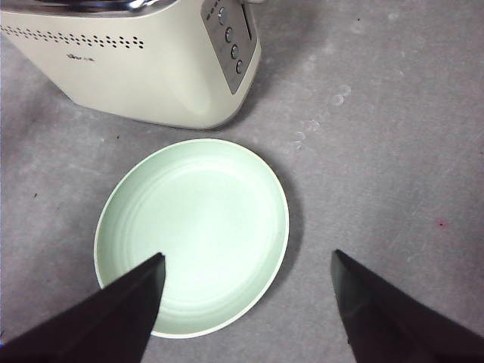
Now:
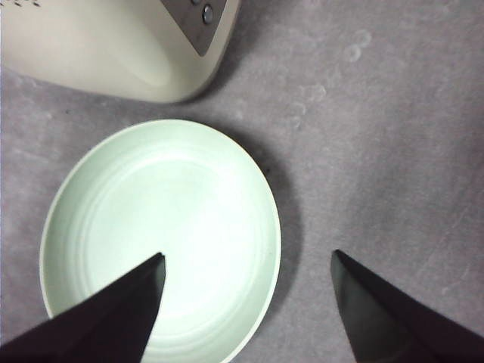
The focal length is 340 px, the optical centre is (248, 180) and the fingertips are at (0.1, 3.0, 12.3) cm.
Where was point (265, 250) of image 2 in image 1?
[275, 233]
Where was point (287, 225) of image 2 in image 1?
[292, 216]
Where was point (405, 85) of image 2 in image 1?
[375, 120]
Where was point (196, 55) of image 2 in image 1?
[229, 93]
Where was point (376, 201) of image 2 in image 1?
[358, 198]
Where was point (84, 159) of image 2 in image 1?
[133, 169]
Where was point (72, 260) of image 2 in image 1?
[119, 245]
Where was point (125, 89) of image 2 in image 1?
[171, 117]
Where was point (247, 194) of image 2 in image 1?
[263, 193]
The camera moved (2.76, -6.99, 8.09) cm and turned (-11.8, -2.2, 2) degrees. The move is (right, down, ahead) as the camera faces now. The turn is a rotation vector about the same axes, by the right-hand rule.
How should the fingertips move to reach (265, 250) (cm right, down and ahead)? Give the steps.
Same point in image 1: (275, 233)
Lens distortion: small
Corrected for the turn = (275, 233) rotated by (11.8, 2.2, -2) degrees = (288, 161)
Disparity in y = 161 − 250 = -89 px
Pixels from centre = 161 − 180 = -19 px
Depth = (focal length × move down − pixels from centre × move ahead) ÷ disparity = (340 × (-6.99) − (-19) × 8.09) ÷ (-89) = (-2376.6 − (-153.71)) ÷ (-89) = -2222.89 ÷ (-89) = 25.0 cm
Right of the camera = (x − centre x) × depth ÷ focal length = (265 − 248) × 25.0 ÷ 340 = 1.2 cm
Down from the camera = (y − centre y) × depth ÷ focal length = (250 − 180) × 25.0 ÷ 340 = 5.1 cm
From the fingertips = (right, down, depth) − fingertips = (1.2, 5.1, 25.0) − (0.1, 3.0, 12.3) = (1.1, 2.1, 12.7) cm
Between the fingers? no
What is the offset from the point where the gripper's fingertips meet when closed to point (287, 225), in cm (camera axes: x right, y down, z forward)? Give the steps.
Same point in image 1: (292, 216)
Lens distortion: small
Corrected for the turn = (292, 216) rotated by (11.8, 2.2, -2) degrees = (305, 144)
Disparity in y = 144 − 225 = -81 px
Pixels from centre = 144 − 180 = -36 px
Depth = (focal length × move down − pixels from centre × move ahead) ÷ disparity = (340 × (-6.99) − (-36) × 8.09) ÷ (-81) = (-2376.6 − (-291.24)) ÷ (-81) = -2085.36 ÷ (-81) = 25.7 cm
Right of the camera = (x − centre x) × depth ÷ focal length = (287 − 248) × 25.7 ÷ 340 = 2.9 cm
Down from the camera = (y − centre y) × depth ÷ focal length = (225 − 180) × 25.7 ÷ 340 = 3.4 cm
From the fingertips = (right, down, depth) − fingertips = (2.9, 3.4, 25.7) − (0.1, 3.0, 12.3) = (2.8, 0.4, 13.4) cm
Between the fingers? no
